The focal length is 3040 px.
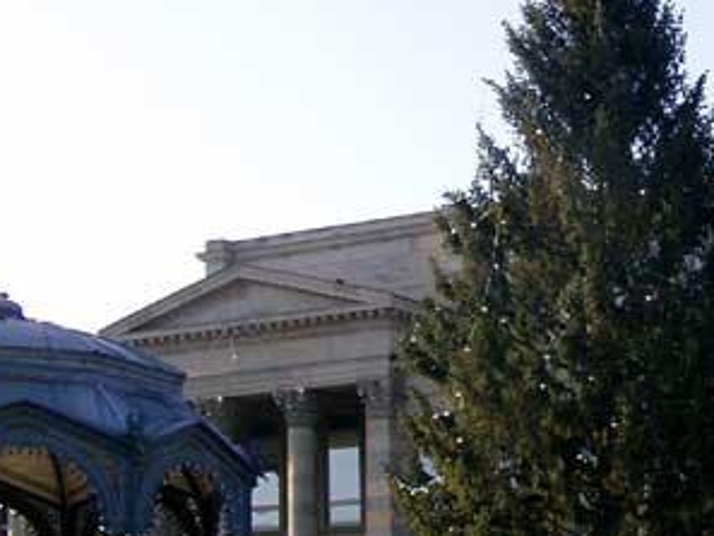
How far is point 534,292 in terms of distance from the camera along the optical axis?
59446mm

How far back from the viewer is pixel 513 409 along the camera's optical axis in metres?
58.9

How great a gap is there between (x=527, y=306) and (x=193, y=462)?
23.6 ft

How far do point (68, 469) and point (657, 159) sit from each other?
13.7 meters

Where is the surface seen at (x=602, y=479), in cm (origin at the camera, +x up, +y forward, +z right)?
(-410, 5878, 475)

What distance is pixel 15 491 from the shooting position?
6328 centimetres

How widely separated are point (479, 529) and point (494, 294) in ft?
15.4

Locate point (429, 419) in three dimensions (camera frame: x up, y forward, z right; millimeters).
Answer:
(-3075, 61767, 1464)

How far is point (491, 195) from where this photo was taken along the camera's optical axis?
199 feet

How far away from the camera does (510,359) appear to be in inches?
2322

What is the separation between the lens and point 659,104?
197 ft

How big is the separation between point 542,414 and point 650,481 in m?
2.46

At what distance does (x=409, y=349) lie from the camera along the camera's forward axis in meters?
61.9

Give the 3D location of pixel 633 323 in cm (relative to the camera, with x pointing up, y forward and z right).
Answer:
(-107, 5852, 533)

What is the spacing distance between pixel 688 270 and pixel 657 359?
8.12 feet

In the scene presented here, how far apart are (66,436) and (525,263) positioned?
10.1m

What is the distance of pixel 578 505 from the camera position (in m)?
59.0

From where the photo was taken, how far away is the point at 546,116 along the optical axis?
60.4m
